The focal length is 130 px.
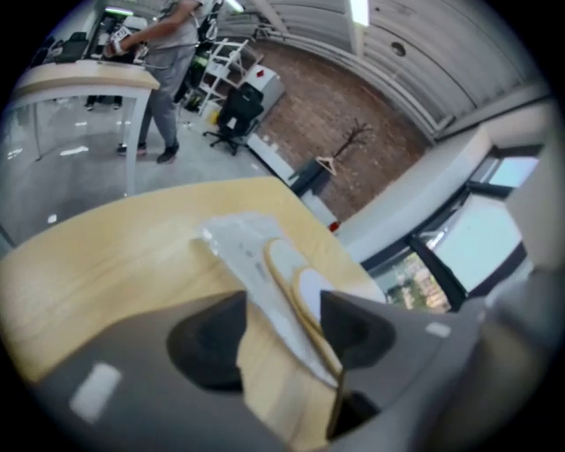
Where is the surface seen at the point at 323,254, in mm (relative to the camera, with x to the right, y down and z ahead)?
(91, 64, 293)

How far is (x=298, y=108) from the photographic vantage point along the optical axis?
2.02 m

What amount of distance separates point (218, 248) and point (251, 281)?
0.169ft

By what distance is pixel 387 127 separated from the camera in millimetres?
1546

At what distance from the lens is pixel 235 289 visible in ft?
0.41

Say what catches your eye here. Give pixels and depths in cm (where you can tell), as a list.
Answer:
- bag (236,240): 16.0 cm
- slipper (298,285)

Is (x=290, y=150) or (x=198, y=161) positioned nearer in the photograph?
(x=198, y=161)

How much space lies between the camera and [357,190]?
2.08 metres

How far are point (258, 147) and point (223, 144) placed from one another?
2.555 feet

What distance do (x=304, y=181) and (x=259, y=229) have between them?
214.0cm

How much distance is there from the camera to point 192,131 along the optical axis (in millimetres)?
1666

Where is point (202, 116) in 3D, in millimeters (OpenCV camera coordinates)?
(-1886, -2566, 2266)

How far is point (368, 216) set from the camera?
5.099 ft

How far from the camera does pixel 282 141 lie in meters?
2.36

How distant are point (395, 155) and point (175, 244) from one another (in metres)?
2.75

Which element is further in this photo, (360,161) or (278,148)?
(278,148)

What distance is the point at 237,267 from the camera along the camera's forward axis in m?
0.14

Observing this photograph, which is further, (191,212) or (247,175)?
(247,175)
